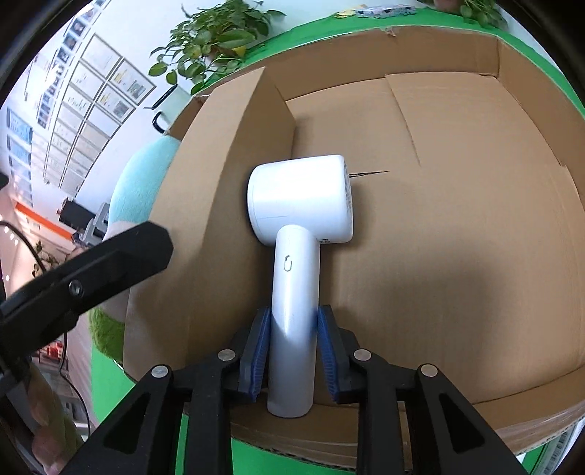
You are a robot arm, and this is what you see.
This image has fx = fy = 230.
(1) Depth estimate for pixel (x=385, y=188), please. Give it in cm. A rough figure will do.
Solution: 16 centimeters, roughly.
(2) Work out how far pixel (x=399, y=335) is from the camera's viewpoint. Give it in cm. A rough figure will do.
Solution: 12 centimeters from the camera.
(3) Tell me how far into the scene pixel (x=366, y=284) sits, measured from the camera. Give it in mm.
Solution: It's about 141 millimeters away.
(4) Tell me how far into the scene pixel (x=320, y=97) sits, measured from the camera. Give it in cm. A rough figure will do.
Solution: 24 centimeters, roughly.
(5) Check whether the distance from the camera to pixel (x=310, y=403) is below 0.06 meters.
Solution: no
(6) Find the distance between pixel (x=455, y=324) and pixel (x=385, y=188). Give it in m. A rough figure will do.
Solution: It comes to 0.11 meters.
